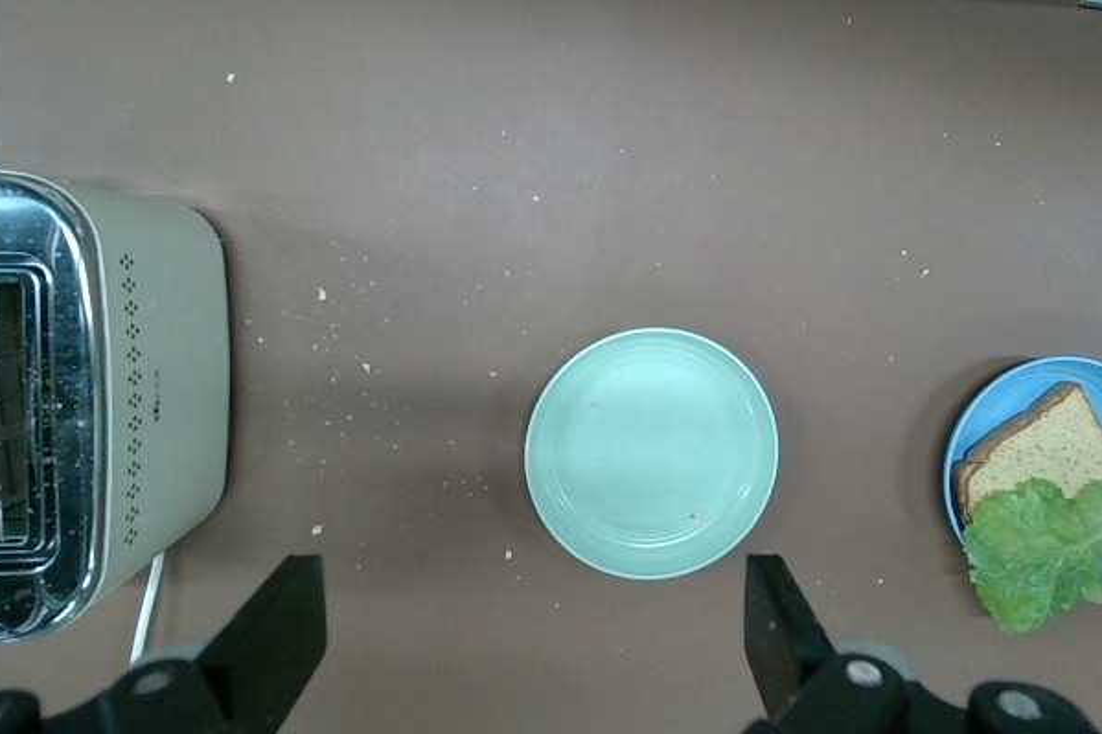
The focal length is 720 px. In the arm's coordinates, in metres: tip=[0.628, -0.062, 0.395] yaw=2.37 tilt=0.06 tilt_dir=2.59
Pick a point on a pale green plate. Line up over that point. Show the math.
Pale green plate: pixel (654, 453)
Spot straight below the gripper: (539, 342)
Offset right in the image ≈ 0.089 m
Offset up in the image ≈ -0.092 m
Image right, in the arm's axes = (cos(yaw), sin(yaw)) = (cos(2.37), sin(2.37)) = (-0.717, 0.697)
Image up, in the arm's axes = (-sin(yaw), cos(yaw)) = (-0.697, -0.717)
Move = offset right · image right + offset up · image up = 0.089 · (-0.717, 0.697) + (-0.092) · (-0.697, -0.717) = (0.000, 0.128) m
Target = tip + move = (0.628, -0.062) + (0.000, 0.128) = (0.628, 0.066) m
Length of the move = √(0.000² + 0.128²) = 0.128 m
Lined up before the move (within 0.02 m)? 0.128 ≥ 0.02, so no
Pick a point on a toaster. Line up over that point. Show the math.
Toaster: pixel (98, 403)
Spot straight below the gripper: (539, 342)
Offset right in the image ≈ -0.231 m
Offset up in the image ≈ -0.002 m
Image right, in the arm's axes = (cos(yaw), sin(yaw)) = (cos(2.37), sin(2.37)) = (-0.717, 0.697)
Image up, in the arm's axes = (-sin(yaw), cos(yaw)) = (-0.697, -0.717)
Move = offset right · image right + offset up · image up = -0.231 · (-0.717, 0.697) + (-0.002) · (-0.697, -0.717) = (0.167, -0.160) m
Target = tip + move = (0.628, -0.062) + (0.167, -0.160) = (0.795, -0.222) m
Length of the move = √(0.167² + (-0.160)²) = 0.231 m
Lined up before the move (within 0.02 m)? 0.231 ≥ 0.02, so no
